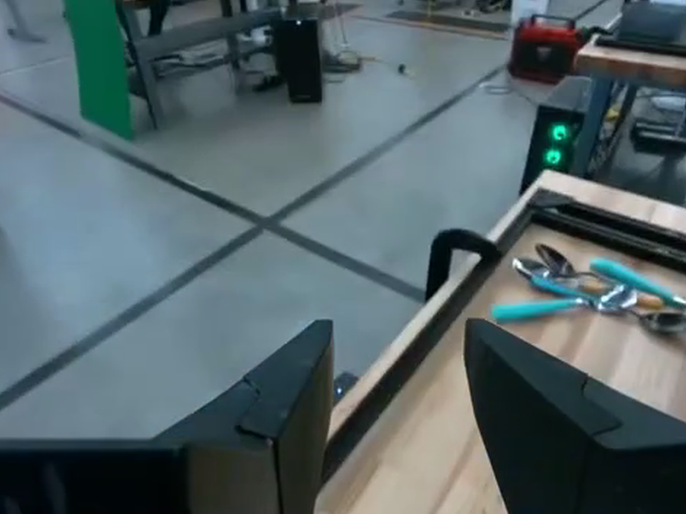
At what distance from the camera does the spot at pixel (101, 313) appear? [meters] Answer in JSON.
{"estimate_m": 1.904}

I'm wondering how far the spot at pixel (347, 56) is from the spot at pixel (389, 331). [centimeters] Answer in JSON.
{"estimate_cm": 315.9}

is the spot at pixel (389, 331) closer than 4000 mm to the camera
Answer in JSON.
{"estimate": true}

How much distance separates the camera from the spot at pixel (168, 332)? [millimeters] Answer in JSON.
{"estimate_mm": 1801}

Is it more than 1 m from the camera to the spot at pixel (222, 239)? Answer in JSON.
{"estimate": true}

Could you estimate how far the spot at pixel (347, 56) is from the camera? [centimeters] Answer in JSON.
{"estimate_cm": 415.5}

